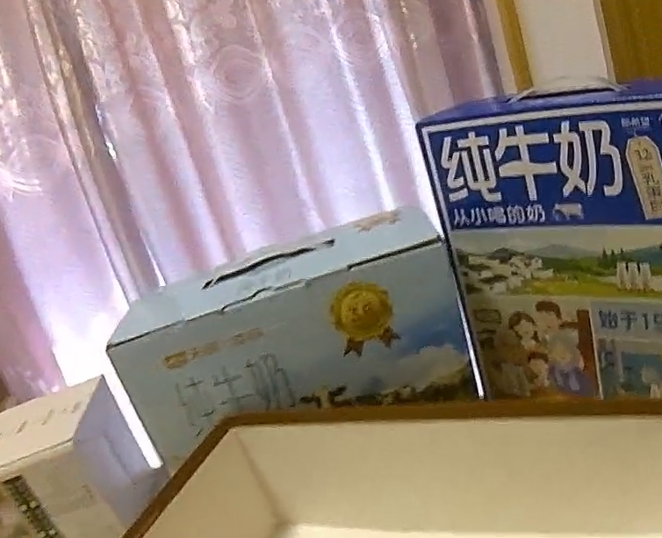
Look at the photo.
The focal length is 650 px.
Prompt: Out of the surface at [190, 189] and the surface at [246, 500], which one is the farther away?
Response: surface at [190, 189]

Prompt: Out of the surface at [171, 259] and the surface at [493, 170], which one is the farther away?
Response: surface at [171, 259]

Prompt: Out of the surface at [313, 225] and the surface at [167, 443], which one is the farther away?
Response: surface at [313, 225]

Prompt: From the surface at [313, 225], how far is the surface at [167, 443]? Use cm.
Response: 104.3

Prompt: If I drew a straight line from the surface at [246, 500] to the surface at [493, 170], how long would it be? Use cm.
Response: 33.0

